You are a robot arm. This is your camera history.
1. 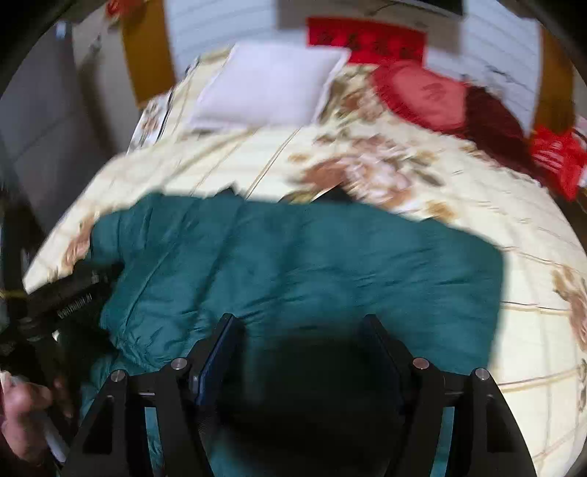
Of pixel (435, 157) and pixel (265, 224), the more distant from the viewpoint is pixel (435, 157).
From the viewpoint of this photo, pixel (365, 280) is 0.14 metres away.
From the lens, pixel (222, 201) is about 0.18 metres away.
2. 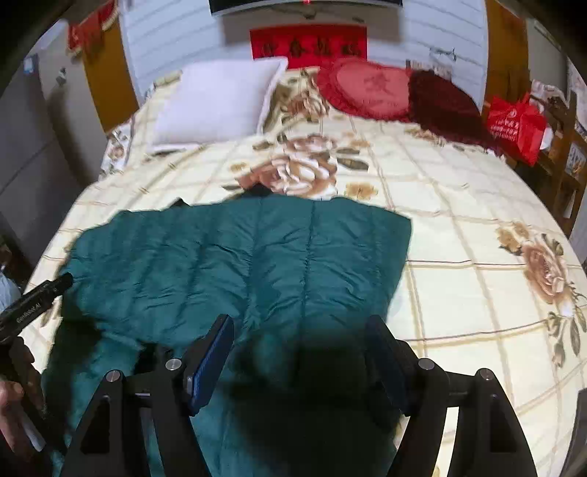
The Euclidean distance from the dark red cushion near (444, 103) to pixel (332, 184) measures 0.84 metres.
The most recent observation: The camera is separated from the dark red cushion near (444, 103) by 0.63 metres.
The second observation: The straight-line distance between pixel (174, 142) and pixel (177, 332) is 0.68 metres.
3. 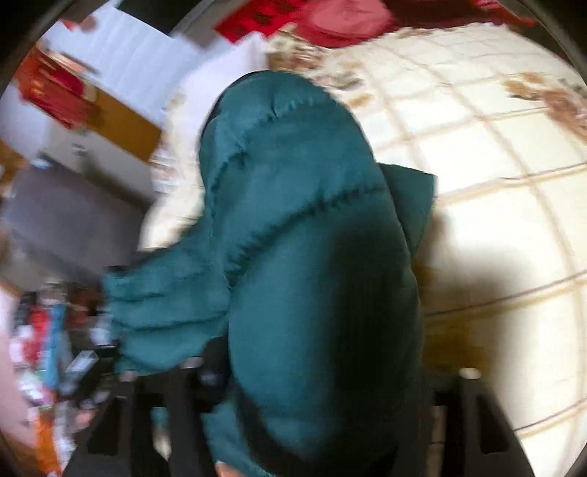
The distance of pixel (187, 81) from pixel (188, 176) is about 0.42 metres.
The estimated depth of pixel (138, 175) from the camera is 1.30 metres.
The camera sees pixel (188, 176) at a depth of 0.72 metres.
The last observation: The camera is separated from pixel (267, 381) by 0.06 metres.
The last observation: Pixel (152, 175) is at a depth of 1.32 metres.
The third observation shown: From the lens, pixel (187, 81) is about 0.61 metres away.
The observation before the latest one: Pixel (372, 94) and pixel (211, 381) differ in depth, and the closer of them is pixel (211, 381).
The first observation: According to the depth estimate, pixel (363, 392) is 0.10 metres from the camera.
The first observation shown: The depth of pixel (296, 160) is 0.37 metres.
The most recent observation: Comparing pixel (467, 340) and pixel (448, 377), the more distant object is pixel (467, 340).
